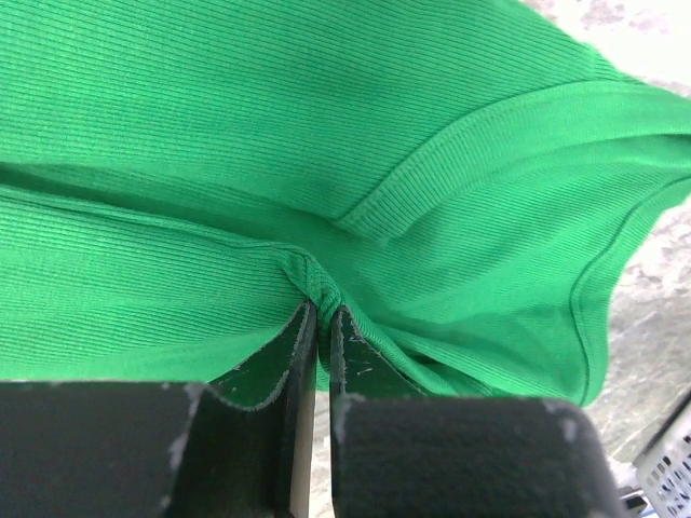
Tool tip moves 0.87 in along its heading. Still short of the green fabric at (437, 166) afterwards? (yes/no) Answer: yes
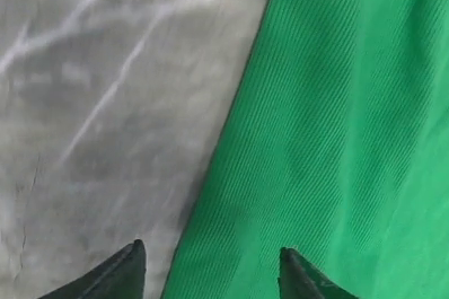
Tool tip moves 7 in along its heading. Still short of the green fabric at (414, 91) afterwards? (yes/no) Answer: no
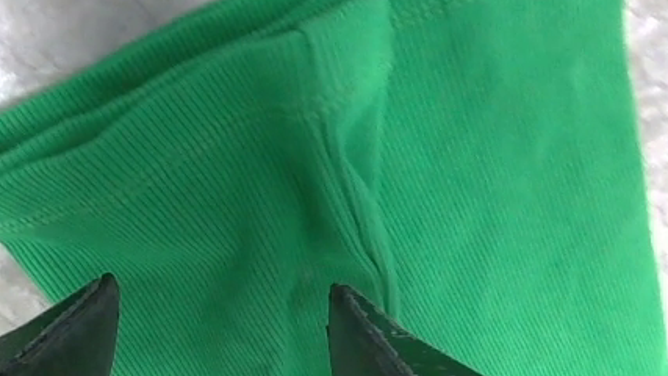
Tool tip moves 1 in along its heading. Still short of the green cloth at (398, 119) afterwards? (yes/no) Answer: yes
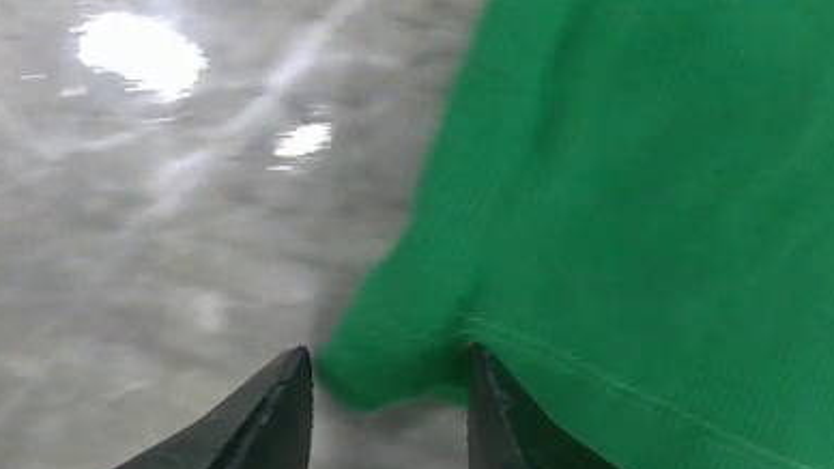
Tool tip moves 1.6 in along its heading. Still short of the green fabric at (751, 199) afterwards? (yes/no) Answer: no
